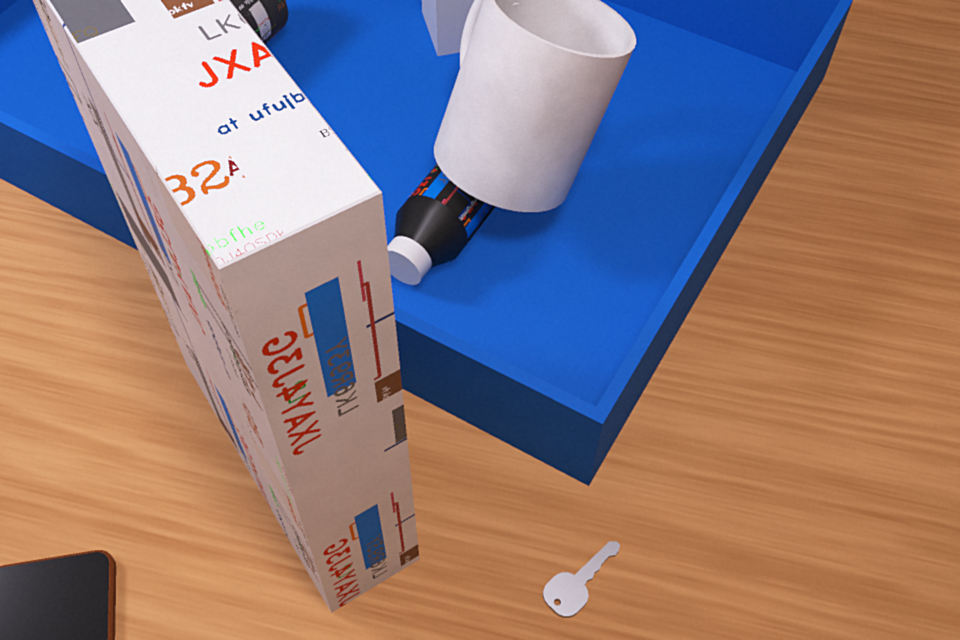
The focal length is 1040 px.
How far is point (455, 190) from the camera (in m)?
0.663
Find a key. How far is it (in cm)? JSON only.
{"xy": [574, 585], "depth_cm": 56.4}
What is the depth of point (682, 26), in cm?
82.3
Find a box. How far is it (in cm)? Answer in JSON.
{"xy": [257, 266], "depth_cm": 31.5}
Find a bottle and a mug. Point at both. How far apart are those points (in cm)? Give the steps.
Bottle: pixel (433, 226), depth ≈ 65.1 cm
Mug: pixel (530, 98), depth ≈ 58.5 cm
Offset in the image plane ≈ 8.8 cm
Depth offset = 65.1 - 58.5 = 6.6 cm
Straight-line distance = √(offset in the image plane² + depth offset²) = √(8.8² + 6.6²) = 11.0 cm
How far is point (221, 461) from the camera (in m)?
0.609
